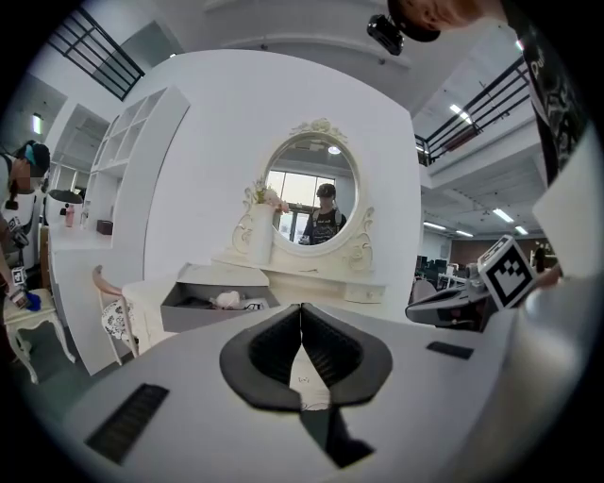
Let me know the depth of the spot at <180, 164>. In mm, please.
692 mm

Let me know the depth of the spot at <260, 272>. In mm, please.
446 mm

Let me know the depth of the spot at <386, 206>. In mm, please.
653 mm

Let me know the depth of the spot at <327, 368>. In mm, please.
72 mm

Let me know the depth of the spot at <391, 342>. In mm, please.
52 mm

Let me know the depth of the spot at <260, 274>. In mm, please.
419 mm

